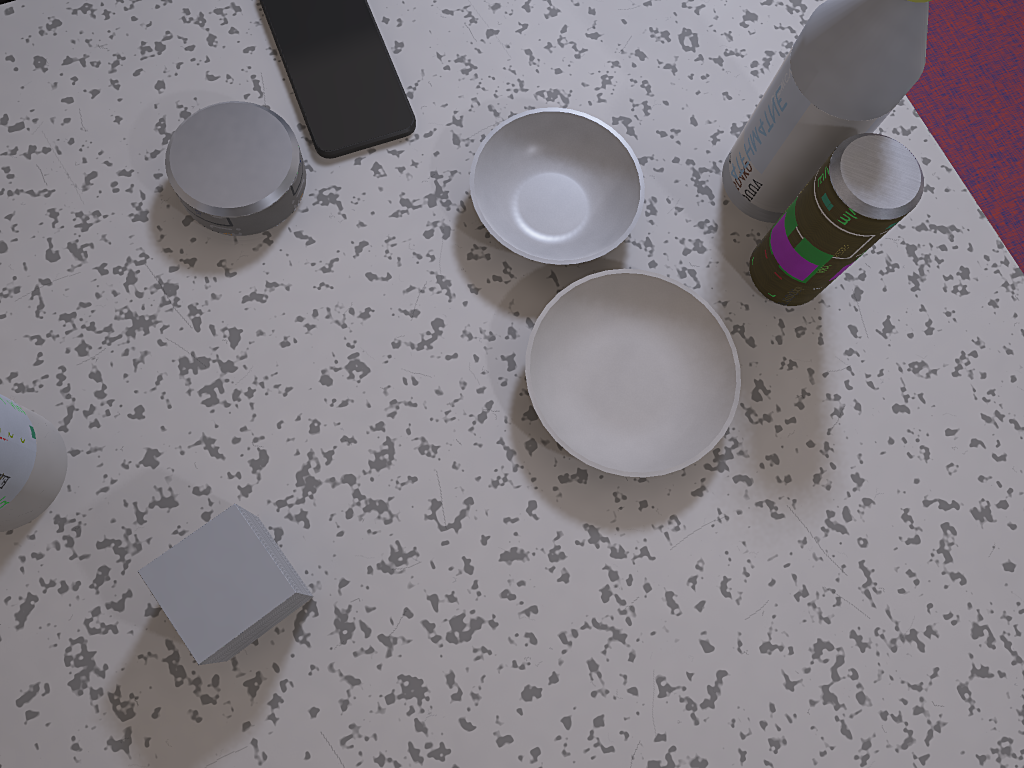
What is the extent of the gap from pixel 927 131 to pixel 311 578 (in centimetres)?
54.3

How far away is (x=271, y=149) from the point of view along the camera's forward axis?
1.750ft

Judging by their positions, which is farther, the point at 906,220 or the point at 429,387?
the point at 906,220

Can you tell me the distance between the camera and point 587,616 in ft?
1.64

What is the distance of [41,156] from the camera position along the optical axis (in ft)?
1.83

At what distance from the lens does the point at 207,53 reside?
59.0 centimetres

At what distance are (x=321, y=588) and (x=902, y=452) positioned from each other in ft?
1.25

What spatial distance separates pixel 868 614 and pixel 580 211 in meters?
0.32

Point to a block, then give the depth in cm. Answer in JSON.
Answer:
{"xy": [225, 585], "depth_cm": 43.2}

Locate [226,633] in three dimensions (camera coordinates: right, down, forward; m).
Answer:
(-0.147, 0.129, 0.426)

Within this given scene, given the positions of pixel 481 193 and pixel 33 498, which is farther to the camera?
pixel 481 193

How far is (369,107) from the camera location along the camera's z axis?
57.9 centimetres

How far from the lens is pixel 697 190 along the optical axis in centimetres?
58.9

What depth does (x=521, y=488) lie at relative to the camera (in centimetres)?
51.9

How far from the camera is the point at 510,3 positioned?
24.52 inches

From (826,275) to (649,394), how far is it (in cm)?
13.2

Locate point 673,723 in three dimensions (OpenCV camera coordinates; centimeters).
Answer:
(9.5, 20.0, 48.6)
